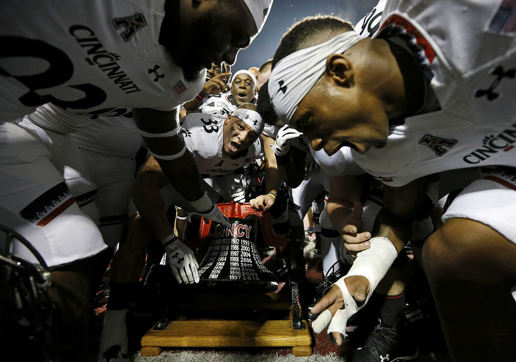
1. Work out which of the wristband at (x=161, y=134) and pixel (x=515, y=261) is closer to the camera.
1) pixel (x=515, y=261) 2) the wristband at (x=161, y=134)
1) pixel (x=515, y=261)
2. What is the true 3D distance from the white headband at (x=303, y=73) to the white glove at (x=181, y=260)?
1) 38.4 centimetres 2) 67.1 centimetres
2) 67.1 centimetres
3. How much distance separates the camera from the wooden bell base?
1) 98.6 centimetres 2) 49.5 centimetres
1) 98.6 centimetres
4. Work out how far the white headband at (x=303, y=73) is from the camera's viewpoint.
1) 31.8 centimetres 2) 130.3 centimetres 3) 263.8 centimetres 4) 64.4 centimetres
4) 64.4 centimetres
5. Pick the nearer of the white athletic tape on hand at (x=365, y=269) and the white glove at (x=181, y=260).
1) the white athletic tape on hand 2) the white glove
1) the white athletic tape on hand
